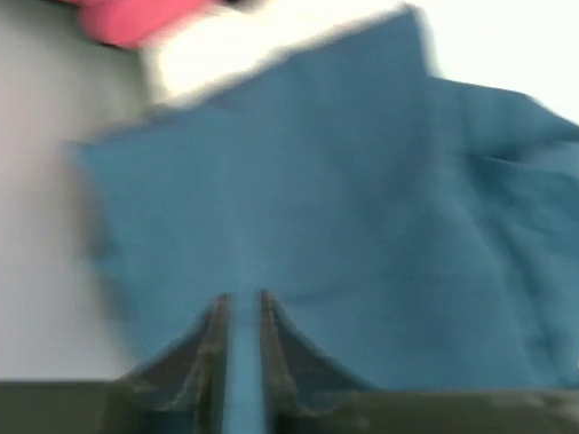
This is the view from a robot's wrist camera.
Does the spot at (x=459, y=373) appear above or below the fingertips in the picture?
In the picture, the spot at (x=459, y=373) is below the fingertips.

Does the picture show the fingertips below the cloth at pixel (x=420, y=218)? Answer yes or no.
Yes.

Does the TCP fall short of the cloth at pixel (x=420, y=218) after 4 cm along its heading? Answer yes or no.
Yes.

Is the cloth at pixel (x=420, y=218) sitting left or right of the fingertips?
Easy: right.

